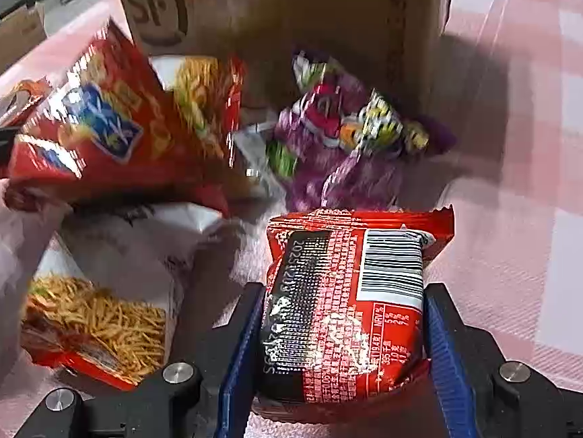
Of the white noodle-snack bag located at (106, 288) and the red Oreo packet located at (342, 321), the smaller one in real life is the red Oreo packet.
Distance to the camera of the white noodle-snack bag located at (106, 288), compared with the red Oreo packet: farther.
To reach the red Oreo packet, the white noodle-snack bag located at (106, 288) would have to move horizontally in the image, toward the right.
